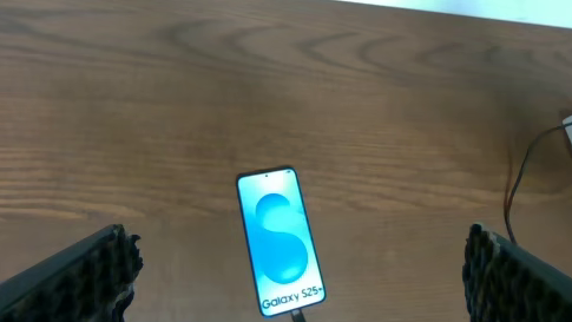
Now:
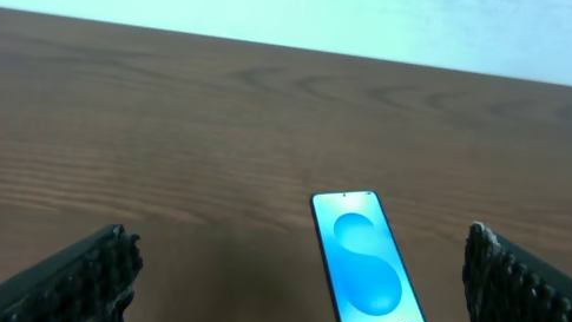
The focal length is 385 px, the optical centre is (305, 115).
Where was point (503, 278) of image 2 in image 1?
on the gripper
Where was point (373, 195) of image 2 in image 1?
[292, 173]
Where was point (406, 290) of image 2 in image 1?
[311, 261]
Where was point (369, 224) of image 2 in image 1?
[287, 203]
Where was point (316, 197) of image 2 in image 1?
[241, 180]
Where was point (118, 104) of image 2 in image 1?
[36, 87]
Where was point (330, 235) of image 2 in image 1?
[252, 216]
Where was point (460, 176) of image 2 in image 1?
[373, 140]
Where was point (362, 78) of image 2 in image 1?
[293, 27]
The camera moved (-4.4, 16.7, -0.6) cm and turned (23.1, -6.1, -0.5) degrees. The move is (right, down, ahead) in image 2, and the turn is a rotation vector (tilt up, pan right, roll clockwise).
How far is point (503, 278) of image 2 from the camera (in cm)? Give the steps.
Same point in image 1: it moves with the camera, so can't triangulate
Depth ≈ 8.0 cm
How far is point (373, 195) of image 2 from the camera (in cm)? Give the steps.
Same point in image 1: (292, 173)
Lens distortion: small
With the camera's turn undone = (292, 173) rotated by (-23.1, 6.1, 0.5) degrees = (334, 353)
Parallax in y = 353 − 195 = 158 px
Pixels from centre = 353 − 115 = 238 px
Depth = (focal length × move down − pixels from centre × move ahead) ÷ parallax = (385 × 16.7 − 238 × (-0.6)) ÷ 158 = (6429.5 − (-142.8)) ÷ 158 = 6572.3 ÷ 158 = 41.6 cm
